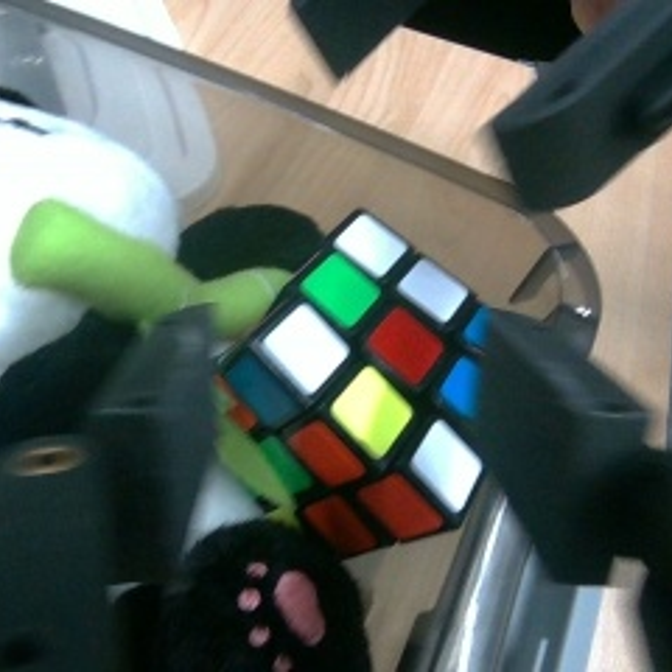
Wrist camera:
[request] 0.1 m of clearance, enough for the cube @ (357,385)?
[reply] Yep.
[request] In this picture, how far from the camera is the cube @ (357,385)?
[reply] Approximately 0.124 m.
